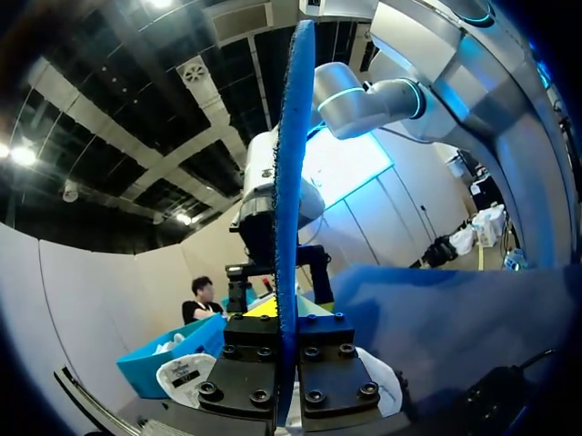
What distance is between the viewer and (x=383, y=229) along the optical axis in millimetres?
2066

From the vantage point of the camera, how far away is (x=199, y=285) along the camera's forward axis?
171.6 cm

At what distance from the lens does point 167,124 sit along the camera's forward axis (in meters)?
3.34

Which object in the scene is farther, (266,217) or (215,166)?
(215,166)

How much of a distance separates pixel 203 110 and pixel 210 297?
3995 mm

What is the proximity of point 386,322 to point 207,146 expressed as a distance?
17.781ft

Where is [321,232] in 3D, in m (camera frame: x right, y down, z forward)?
(0.362, 0.117, 2.150)

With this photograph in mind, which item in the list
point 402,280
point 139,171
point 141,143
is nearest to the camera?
point 402,280

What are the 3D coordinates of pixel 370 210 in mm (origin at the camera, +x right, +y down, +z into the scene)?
(949, -144, 2108)

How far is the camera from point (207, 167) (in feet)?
17.36

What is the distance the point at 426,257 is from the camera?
1.85 metres

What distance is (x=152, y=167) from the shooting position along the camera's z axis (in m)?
3.95

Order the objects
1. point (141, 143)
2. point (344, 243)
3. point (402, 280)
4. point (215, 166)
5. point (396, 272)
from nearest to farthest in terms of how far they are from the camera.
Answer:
point (402, 280), point (396, 272), point (344, 243), point (141, 143), point (215, 166)

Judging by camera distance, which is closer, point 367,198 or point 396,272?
point 396,272

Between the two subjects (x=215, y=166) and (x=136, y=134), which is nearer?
(x=136, y=134)

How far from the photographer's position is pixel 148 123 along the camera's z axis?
2.95 metres

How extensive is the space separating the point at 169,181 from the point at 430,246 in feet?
20.08

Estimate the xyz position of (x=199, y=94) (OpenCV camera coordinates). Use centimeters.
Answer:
(-194.1, -276.6, 315.3)

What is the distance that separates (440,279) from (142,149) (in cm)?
520.5

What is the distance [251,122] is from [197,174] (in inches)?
90.39

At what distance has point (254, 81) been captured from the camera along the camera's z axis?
3.56 meters

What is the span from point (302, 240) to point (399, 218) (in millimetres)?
1210

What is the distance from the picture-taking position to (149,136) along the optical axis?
3251 millimetres
